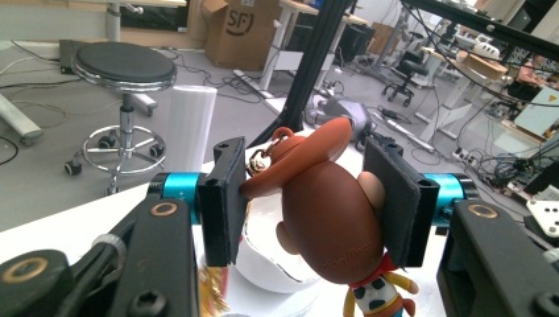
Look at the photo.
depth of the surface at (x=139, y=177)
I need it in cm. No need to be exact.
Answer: The camera sees the surface at (x=139, y=177) at a depth of 123 centimetres.
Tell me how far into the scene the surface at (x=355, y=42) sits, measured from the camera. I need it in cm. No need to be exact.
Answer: The surface at (x=355, y=42) lies at roughly 356 centimetres from the camera.
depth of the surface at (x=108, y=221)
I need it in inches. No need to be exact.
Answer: The estimated depth of the surface at (x=108, y=221) from the camera is 14 inches.
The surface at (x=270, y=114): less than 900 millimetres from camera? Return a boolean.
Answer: false
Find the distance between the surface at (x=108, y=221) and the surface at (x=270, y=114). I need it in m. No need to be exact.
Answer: The distance of the surface at (x=108, y=221) from the surface at (x=270, y=114) is about 1.85 metres.
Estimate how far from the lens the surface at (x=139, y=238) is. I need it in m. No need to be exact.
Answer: Along the camera's viewing axis, the surface at (x=139, y=238) is 0.06 metres out.
